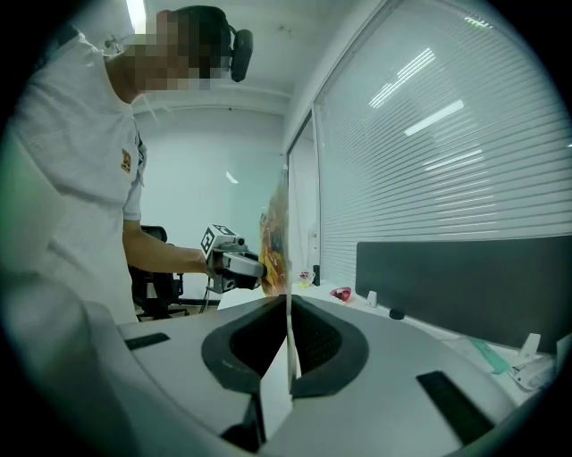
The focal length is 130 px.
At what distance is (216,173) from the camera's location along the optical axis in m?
1.791

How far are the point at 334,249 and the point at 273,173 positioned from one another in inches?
62.44

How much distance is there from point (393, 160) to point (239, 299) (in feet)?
2.832

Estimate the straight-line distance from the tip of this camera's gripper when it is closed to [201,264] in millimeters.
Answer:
285

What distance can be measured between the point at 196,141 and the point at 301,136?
173.1 cm

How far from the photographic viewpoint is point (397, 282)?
0.363 m

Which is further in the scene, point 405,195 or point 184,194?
point 184,194

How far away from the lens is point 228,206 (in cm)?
178.7

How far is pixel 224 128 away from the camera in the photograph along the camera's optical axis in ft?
6.151

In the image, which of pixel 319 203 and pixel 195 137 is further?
pixel 195 137

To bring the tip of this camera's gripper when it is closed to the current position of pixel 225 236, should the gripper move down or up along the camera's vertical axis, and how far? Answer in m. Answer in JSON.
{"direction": "up", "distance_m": 0.036}

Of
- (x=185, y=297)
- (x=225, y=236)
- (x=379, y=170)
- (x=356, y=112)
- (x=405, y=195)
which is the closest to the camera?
(x=225, y=236)

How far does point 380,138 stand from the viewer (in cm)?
46.0

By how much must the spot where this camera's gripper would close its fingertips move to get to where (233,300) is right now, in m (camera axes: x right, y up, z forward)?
(-0.229, -0.260, 0.415)

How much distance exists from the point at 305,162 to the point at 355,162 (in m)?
1.284

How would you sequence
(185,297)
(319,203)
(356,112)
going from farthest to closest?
(185,297), (319,203), (356,112)

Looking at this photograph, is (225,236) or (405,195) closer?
(225,236)

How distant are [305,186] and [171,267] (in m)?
2.039

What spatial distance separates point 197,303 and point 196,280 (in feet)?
1.235

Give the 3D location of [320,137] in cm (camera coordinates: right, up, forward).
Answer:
(27.3, 76.5, 99.1)

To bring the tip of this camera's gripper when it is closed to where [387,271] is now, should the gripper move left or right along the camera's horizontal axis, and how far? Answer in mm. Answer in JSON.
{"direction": "right", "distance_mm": 364}

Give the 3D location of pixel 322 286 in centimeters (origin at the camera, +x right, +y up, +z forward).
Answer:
(19.4, -32.7, 71.8)

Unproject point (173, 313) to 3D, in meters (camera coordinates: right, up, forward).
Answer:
(-1.460, -1.093, 1.238)

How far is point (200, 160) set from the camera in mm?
1752

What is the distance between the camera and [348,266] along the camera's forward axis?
0.655 metres

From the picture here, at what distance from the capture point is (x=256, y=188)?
1876 mm

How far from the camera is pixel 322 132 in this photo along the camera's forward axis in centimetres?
96.0
